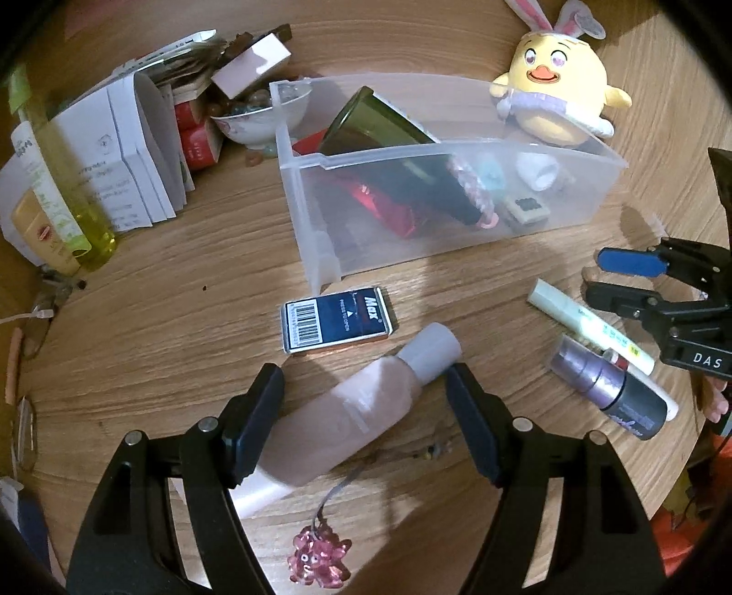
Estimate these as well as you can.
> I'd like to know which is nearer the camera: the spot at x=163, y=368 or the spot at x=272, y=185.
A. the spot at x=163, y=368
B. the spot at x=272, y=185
A. the spot at x=163, y=368
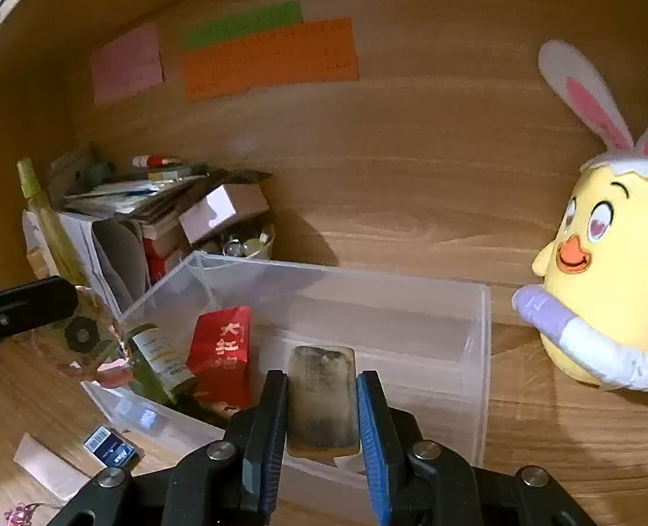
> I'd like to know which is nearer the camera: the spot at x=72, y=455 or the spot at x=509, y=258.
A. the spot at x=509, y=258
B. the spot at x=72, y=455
B. the spot at x=72, y=455
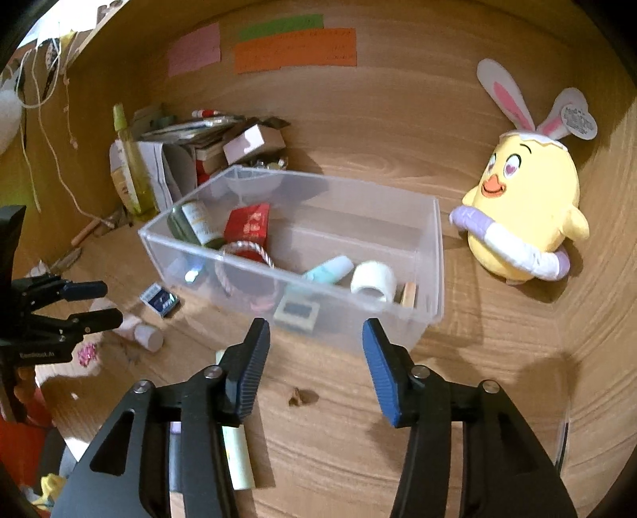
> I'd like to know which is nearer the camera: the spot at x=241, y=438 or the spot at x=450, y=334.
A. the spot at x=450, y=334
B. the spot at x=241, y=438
B. the spot at x=241, y=438
